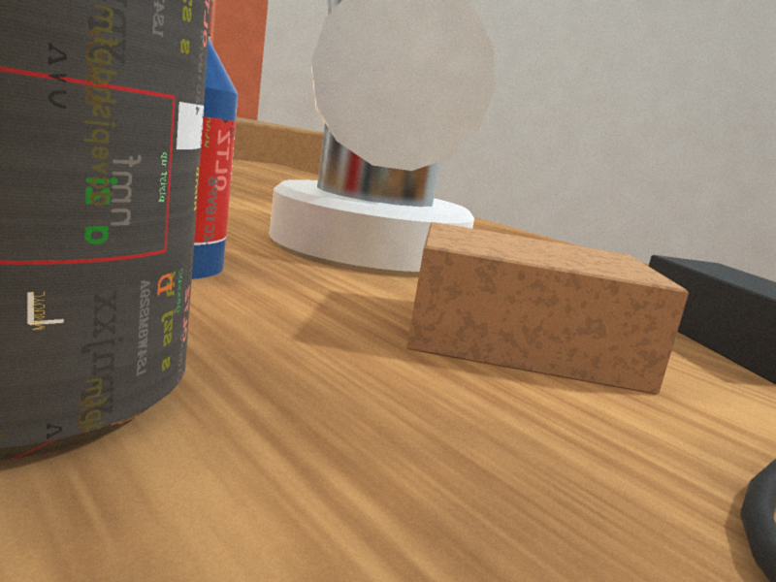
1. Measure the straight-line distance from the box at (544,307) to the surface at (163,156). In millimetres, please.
about 131 mm
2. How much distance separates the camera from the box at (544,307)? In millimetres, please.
about 198 mm
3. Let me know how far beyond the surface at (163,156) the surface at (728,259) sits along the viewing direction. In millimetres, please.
about 2290 mm
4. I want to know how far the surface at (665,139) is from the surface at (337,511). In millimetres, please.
about 2654 mm
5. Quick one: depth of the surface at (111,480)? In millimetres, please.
about 113 mm
